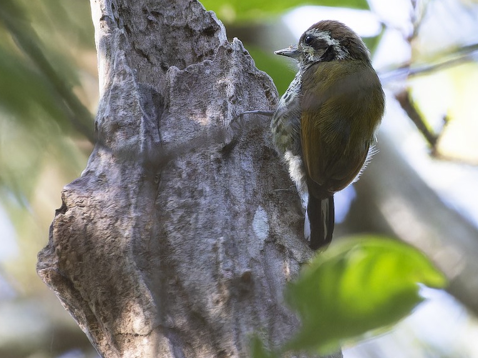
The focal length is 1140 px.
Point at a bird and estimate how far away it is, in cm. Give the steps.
Pixel: (327, 119)
Edges: (316, 249), (336, 22)
Size in pixels = sqrt((336 - 316)^2 + (249 - 22)^2) = 228 px
Real size ≈ 8.8 cm
Distance from the camera = focal length * real size / size in pixels = 1140 * 8.8 / 228 = 44.0 cm
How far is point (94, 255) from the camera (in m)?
0.313
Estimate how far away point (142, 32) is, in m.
0.373
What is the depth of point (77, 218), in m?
0.316
